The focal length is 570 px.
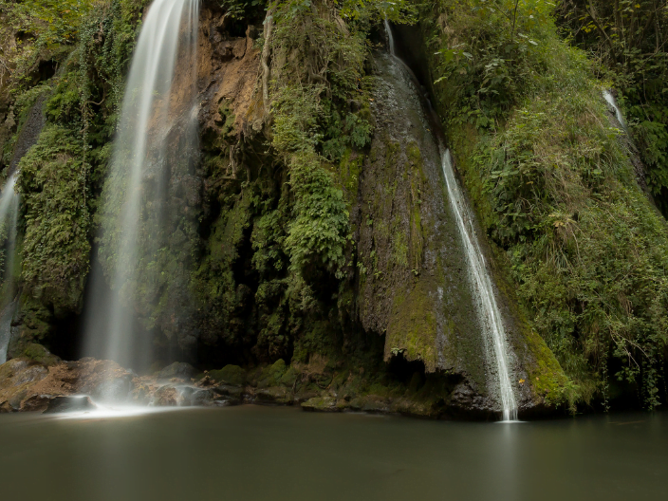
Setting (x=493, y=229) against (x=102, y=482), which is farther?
(x=493, y=229)

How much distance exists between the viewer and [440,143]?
9.82m

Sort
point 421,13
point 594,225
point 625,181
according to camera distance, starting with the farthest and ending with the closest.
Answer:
point 421,13 → point 625,181 → point 594,225

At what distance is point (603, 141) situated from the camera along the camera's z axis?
8.89 metres

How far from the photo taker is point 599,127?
9016 mm

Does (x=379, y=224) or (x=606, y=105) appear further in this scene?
(x=606, y=105)

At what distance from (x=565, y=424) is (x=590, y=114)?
5269 millimetres

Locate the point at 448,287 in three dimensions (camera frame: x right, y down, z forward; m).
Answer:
(1.57, 0.51, 7.68)

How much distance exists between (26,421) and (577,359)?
24.6ft

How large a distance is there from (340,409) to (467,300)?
8.14ft

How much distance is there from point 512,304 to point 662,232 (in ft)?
10.2

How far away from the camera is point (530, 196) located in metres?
8.34

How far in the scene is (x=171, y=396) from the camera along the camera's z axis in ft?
31.3

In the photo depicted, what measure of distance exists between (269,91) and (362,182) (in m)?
2.30

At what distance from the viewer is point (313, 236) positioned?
8.40m

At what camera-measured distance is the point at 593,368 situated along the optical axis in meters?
7.42

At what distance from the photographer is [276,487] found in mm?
4550

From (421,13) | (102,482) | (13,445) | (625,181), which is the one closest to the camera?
(102,482)

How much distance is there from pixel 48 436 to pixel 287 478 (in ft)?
12.0

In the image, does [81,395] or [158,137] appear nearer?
[81,395]

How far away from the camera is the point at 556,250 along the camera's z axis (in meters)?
7.85

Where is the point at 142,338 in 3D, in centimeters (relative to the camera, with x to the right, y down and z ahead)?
(-365, 169, 1125)

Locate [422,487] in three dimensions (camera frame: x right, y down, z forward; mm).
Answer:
(698, 1843, 4399)
